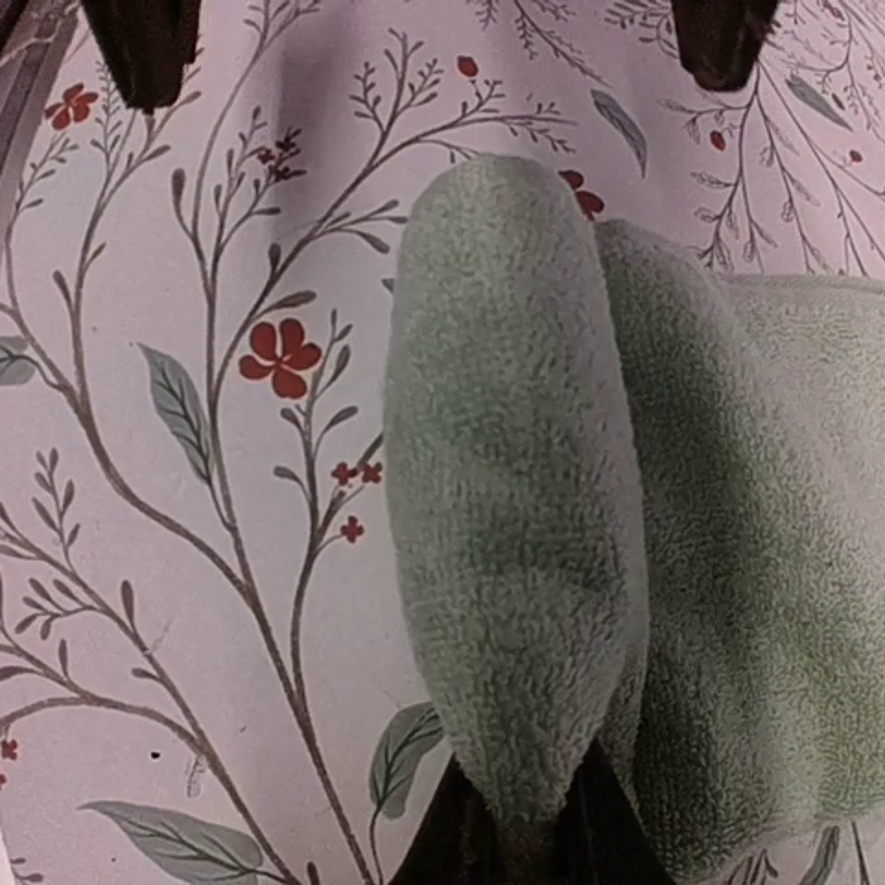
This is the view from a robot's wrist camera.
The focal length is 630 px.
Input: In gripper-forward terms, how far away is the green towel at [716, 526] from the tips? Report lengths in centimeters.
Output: 3.9 centimeters or so.
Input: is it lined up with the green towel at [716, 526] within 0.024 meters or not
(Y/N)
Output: N
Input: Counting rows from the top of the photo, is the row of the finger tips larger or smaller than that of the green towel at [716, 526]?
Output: The row number is larger for the finger tips.
